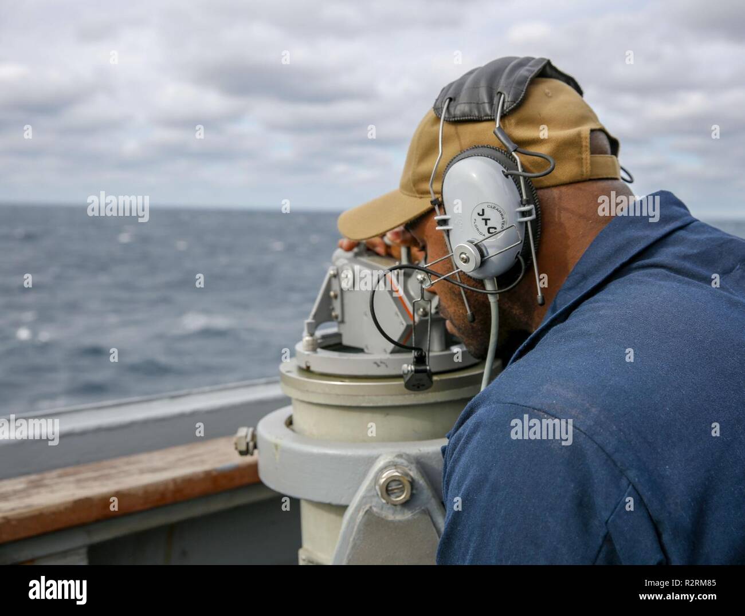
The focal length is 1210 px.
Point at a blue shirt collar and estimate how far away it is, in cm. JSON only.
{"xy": [610, 257], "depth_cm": 95.3}
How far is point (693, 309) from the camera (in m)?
0.89
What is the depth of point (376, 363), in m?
1.10
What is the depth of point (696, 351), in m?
0.86
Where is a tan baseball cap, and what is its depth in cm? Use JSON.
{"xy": [525, 126], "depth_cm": 100.0}
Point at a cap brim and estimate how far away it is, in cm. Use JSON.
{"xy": [381, 215], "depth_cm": 112.9}
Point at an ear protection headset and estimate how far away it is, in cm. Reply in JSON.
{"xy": [479, 231], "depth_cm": 99.1}
